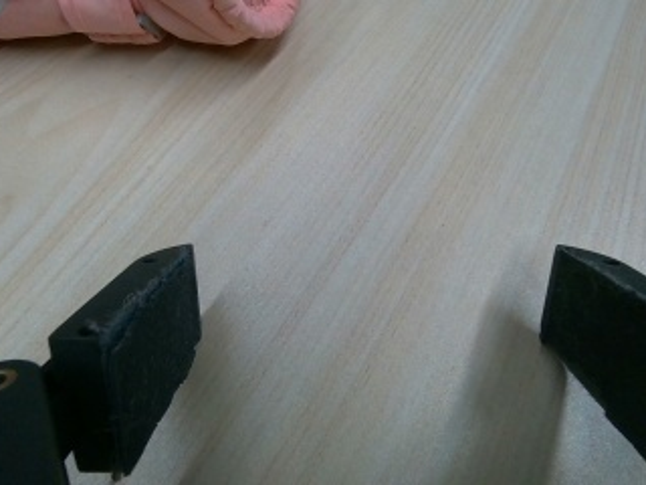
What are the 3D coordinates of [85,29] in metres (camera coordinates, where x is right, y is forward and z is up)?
(-0.076, 0.142, 0.069)

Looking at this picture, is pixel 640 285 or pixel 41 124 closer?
pixel 640 285

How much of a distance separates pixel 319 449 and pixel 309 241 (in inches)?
1.97

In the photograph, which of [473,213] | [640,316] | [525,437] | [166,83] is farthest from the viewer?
[166,83]

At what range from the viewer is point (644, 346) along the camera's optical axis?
6.6cm

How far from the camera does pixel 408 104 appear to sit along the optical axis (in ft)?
0.46

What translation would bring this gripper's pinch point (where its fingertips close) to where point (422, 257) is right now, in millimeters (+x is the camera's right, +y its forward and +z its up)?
(14, 0, 4)

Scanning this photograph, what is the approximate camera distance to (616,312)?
7.1cm

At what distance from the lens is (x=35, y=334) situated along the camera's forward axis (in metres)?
0.10

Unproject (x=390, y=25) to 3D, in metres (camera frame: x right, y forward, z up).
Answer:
(0.025, 0.157, 0.078)

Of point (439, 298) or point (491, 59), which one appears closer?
point (439, 298)

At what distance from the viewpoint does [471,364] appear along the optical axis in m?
0.10

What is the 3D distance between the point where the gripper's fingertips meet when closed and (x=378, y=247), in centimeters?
0.7

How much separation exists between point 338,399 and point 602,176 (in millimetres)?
99

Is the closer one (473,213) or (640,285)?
(640,285)

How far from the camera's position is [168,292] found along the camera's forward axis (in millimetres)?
78

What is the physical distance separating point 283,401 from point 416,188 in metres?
0.07

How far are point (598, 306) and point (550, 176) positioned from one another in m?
0.06

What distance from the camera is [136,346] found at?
67mm

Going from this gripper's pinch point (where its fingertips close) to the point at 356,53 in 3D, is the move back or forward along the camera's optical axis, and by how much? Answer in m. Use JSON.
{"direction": "forward", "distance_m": 0.037}

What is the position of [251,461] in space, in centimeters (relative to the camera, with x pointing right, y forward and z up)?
(-1.5, 9.2, -4.6)

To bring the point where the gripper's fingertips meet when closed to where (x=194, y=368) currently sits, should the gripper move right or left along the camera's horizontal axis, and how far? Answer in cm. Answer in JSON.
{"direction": "left", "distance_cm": 4.2}

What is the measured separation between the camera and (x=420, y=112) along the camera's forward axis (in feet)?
0.45

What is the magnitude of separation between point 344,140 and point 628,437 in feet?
0.32

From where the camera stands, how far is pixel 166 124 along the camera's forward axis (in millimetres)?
136

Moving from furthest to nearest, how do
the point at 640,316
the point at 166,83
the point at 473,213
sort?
the point at 166,83 → the point at 473,213 → the point at 640,316

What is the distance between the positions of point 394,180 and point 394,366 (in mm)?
52
